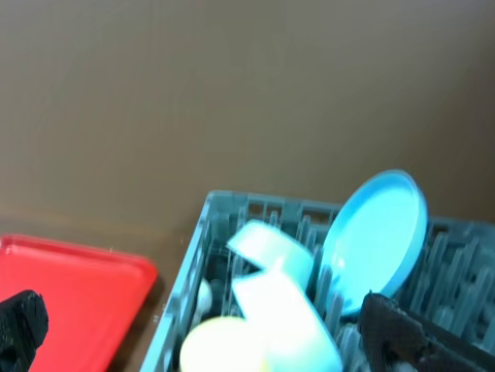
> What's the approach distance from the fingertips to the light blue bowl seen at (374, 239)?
Looks like 280 mm.
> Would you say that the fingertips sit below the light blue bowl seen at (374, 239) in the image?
Yes.
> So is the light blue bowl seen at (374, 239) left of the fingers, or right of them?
Looks like right.
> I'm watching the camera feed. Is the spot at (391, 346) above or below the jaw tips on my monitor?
In the photo, the spot at (391, 346) is below the jaw tips.
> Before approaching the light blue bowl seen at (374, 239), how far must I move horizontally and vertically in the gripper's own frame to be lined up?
You'd move 215 mm right and 162 mm down.
